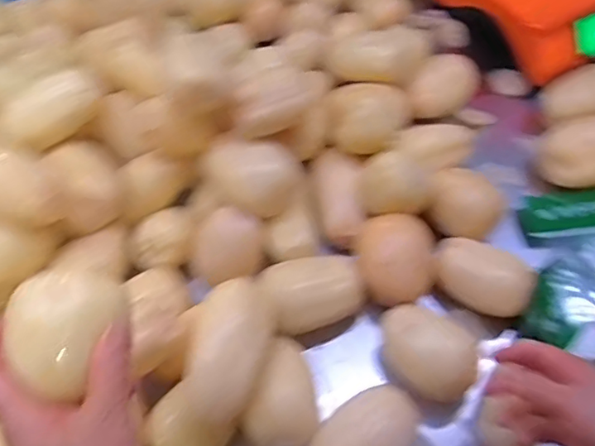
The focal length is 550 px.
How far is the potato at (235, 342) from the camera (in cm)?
53.3
